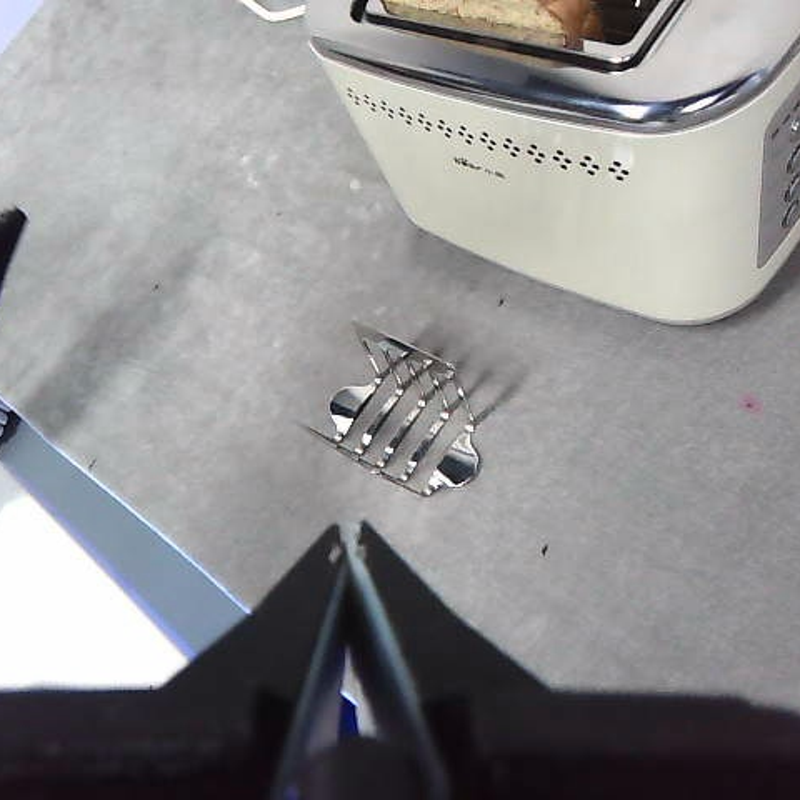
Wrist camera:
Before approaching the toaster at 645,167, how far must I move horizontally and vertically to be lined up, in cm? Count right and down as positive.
12.2, -4.8
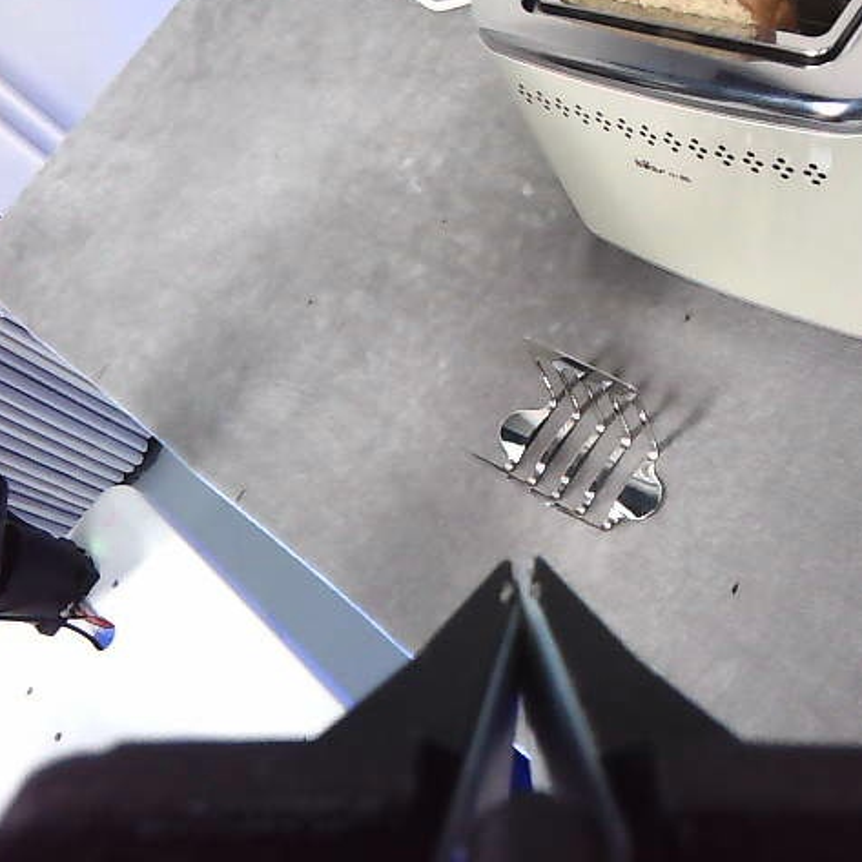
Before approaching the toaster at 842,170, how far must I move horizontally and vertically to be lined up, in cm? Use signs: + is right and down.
12.1, -4.8
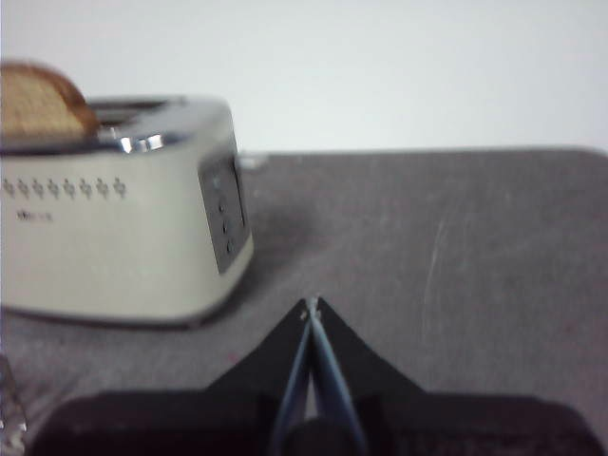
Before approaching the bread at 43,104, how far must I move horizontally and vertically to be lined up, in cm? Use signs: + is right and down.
-20.4, -4.0
